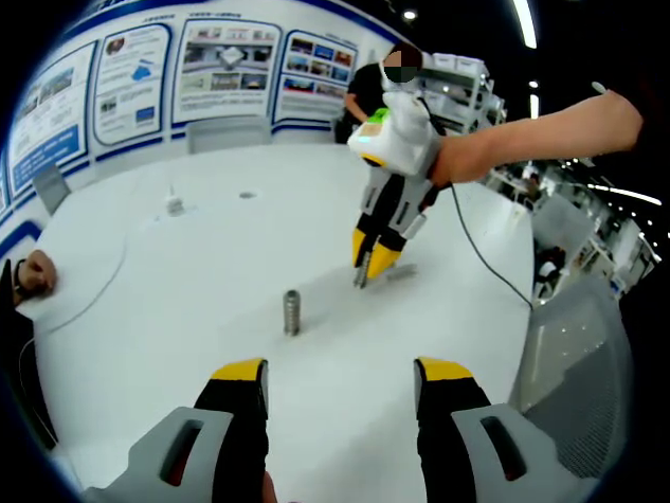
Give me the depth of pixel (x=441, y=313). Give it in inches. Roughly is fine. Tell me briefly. Roughly 11 inches.
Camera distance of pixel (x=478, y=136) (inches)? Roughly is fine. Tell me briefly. Roughly 7 inches.
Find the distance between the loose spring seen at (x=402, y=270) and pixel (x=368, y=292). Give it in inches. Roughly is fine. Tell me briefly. The distance is about 3 inches.
